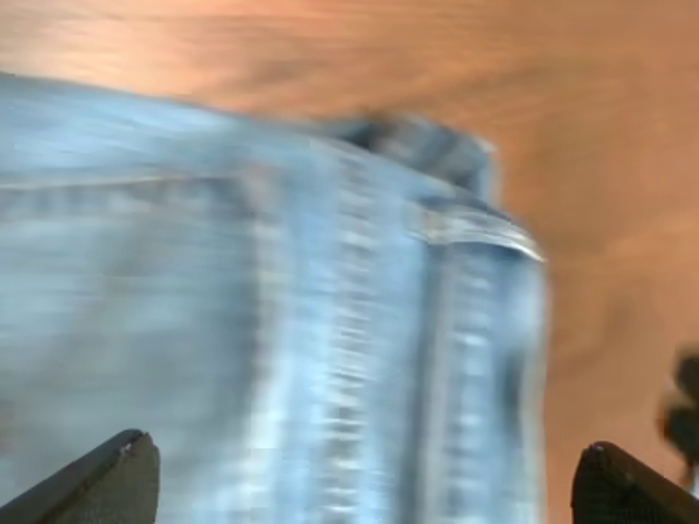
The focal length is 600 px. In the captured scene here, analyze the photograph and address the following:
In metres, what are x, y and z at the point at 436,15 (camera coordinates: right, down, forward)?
(0.044, -0.125, 0.299)

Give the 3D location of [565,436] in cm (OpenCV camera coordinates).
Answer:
(14.8, 12.0, 40.7)

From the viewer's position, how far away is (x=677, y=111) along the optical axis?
1.394 ft

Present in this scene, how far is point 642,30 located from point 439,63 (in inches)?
7.15

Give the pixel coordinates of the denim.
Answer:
[148,305]

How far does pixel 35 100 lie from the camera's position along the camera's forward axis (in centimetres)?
21.2

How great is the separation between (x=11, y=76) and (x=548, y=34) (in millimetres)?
278

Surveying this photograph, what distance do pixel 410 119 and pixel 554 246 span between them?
0.138 meters

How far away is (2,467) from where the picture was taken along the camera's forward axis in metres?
0.224

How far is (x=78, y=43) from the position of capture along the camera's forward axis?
217 millimetres

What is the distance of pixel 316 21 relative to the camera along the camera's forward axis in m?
0.265

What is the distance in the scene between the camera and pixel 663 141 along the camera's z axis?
42.0 cm

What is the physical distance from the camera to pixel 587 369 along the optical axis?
410 mm

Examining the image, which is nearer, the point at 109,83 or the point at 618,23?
the point at 109,83

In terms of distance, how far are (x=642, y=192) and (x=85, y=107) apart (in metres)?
0.361

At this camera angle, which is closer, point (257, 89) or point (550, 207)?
point (257, 89)

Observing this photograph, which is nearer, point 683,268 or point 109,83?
point 109,83

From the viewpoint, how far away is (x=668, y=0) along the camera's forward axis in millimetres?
401
